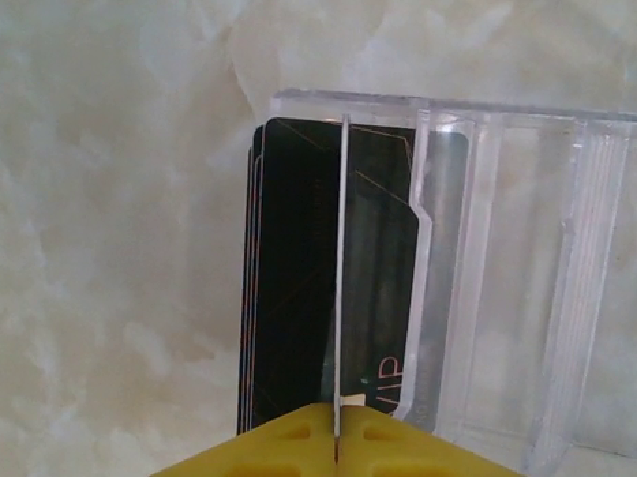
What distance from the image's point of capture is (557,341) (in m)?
0.169

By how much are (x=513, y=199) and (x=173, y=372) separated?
14.8 centimetres

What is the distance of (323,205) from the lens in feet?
0.401

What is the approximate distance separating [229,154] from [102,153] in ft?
0.185

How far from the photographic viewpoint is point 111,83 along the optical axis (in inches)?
8.22

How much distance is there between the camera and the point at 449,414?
185mm

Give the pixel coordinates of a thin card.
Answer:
[341, 258]

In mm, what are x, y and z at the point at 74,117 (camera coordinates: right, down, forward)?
(-98, -48, 217)

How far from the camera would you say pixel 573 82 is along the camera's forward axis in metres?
0.157

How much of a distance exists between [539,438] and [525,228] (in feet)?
0.234

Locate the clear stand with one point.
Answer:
(588,316)

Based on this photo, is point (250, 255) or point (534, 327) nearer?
point (250, 255)

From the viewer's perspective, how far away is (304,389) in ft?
0.427

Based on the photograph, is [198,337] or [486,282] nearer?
[486,282]

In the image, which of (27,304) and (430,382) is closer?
(430,382)

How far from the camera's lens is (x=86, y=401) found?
23.9 centimetres

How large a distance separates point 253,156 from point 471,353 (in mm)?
105

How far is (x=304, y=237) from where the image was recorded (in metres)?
0.123

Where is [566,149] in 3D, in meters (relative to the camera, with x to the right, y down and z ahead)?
(0.075, -0.027, 0.160)
